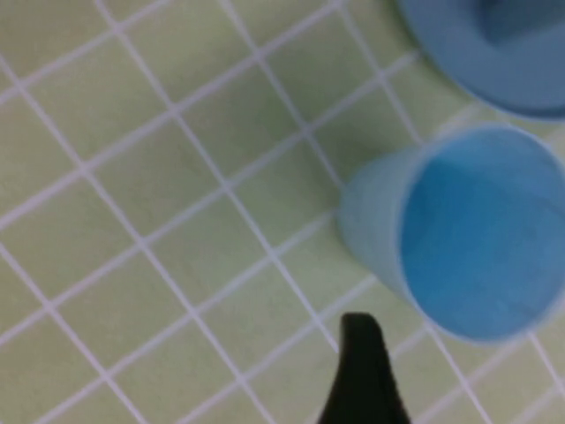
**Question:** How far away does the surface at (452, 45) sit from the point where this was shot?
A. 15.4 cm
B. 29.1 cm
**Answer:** B. 29.1 cm

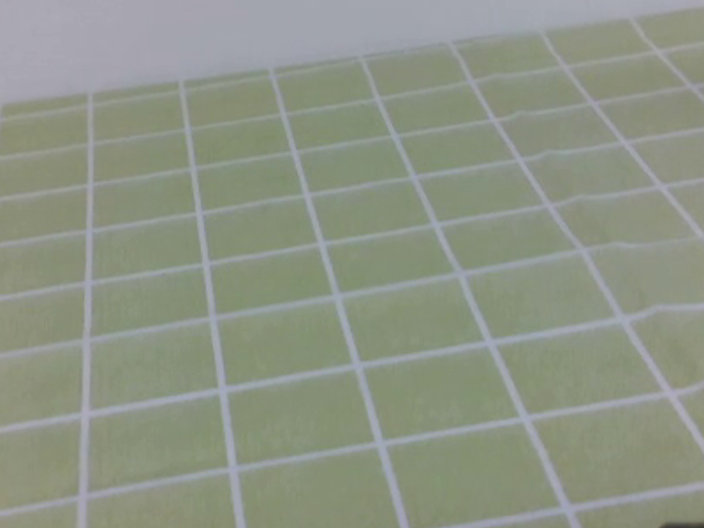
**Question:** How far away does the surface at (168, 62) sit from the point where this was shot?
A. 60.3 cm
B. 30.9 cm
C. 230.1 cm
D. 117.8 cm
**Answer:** A. 60.3 cm

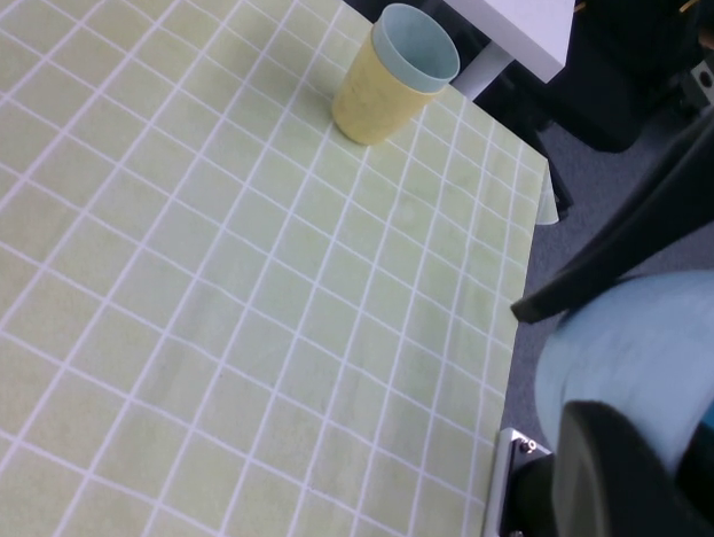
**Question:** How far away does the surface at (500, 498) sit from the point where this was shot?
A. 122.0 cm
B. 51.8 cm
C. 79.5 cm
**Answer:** B. 51.8 cm

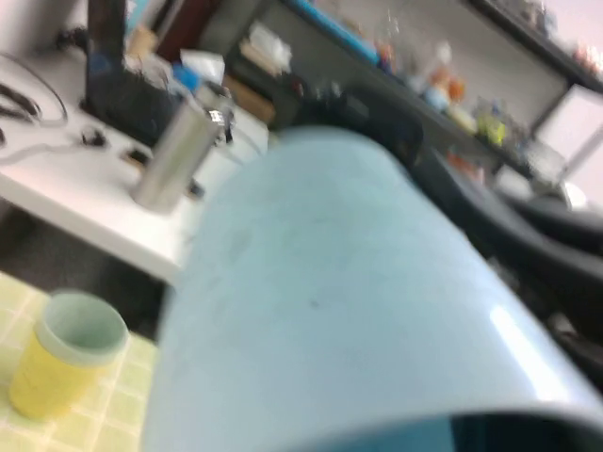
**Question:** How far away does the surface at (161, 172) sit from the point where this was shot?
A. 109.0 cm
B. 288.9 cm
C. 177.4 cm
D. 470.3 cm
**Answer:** A. 109.0 cm

